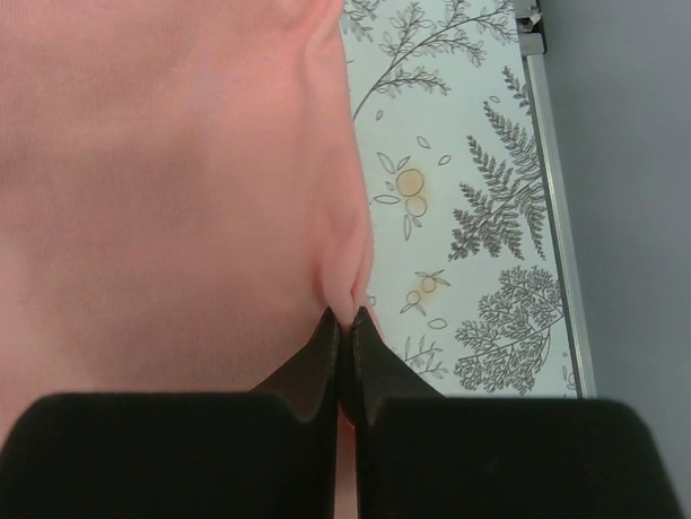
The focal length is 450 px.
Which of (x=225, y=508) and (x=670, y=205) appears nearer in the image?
(x=225, y=508)

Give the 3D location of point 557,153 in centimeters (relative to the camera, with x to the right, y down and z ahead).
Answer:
(11.0, -5.5, 22.8)

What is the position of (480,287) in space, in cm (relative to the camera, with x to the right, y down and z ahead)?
(6.1, 1.3, 19.9)

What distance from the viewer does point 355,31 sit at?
0.568 ft

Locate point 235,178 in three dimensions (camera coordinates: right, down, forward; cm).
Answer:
(-3.6, -2.6, 14.4)

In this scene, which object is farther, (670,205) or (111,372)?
(670,205)

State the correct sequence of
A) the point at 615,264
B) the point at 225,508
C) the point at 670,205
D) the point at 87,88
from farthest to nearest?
the point at 615,264 → the point at 670,205 → the point at 87,88 → the point at 225,508

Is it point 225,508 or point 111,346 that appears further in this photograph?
point 111,346

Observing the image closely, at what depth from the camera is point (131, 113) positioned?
13.5 centimetres

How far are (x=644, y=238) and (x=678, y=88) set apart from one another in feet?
0.219

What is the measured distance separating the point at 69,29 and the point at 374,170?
10.9 cm

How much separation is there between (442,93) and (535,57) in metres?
0.065

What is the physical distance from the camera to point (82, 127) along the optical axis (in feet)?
0.426

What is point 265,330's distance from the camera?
0.478 ft

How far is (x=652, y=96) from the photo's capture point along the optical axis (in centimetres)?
18.7

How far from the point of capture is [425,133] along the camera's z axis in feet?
0.610

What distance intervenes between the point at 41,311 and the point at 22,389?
2.3 cm

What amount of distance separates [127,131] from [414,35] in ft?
0.392

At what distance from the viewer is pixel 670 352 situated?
0.211m

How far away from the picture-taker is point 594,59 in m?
0.204

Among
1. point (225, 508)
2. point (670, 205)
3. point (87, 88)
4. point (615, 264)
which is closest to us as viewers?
point (225, 508)

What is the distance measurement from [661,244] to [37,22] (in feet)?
0.830

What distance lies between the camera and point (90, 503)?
2.9cm
